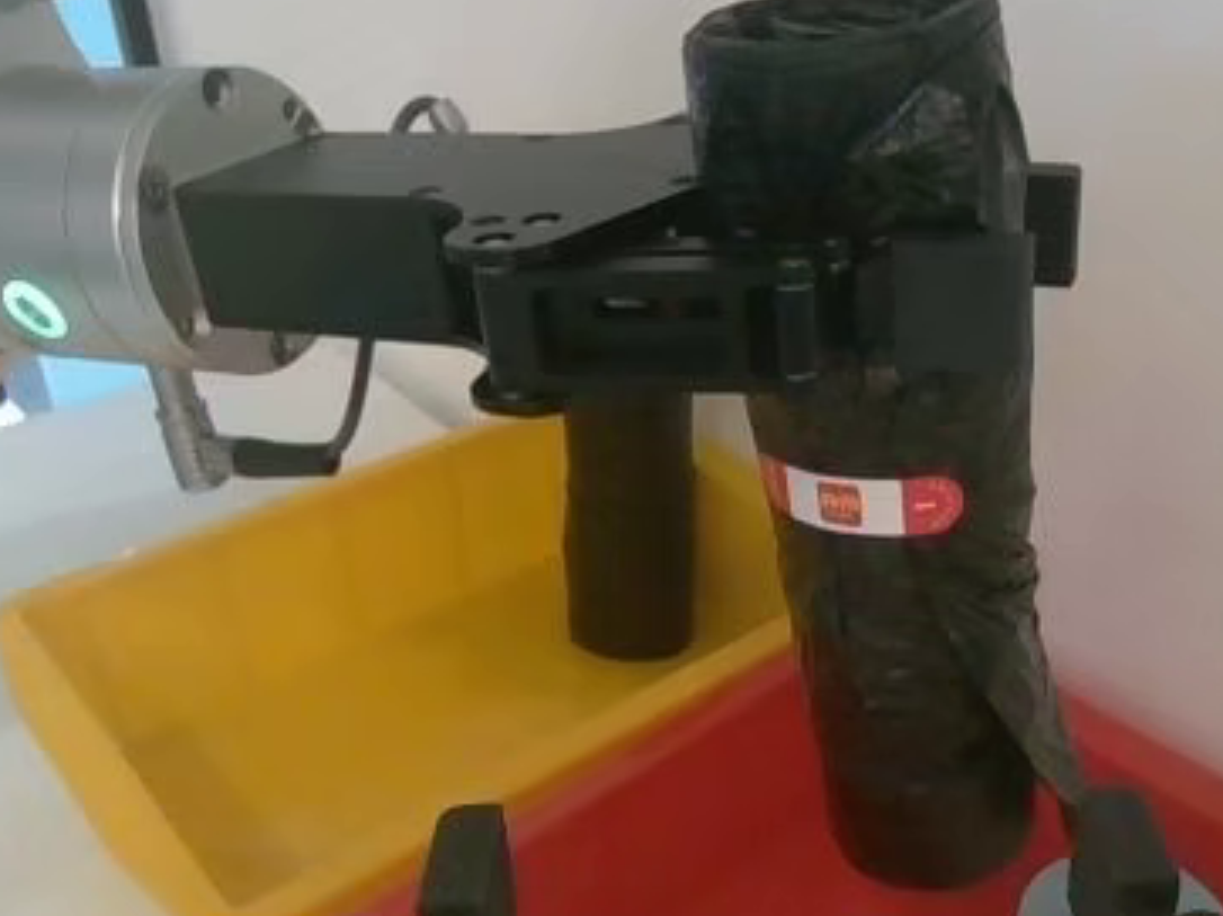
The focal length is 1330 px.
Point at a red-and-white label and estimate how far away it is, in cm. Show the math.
Location: (863, 505)
Edge pixels: (768, 491), (960, 512)
Size in the image = √((960 - 768)² + (512 - 491)²) = 193 px
Physical size ≈ 3.2 cm
Depth = focal length · physical size / size in the image = 1330 · 3.2 / 193 = 22.1 cm
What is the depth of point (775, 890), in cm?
41.2
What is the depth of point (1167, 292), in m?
0.336
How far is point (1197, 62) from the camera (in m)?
0.305
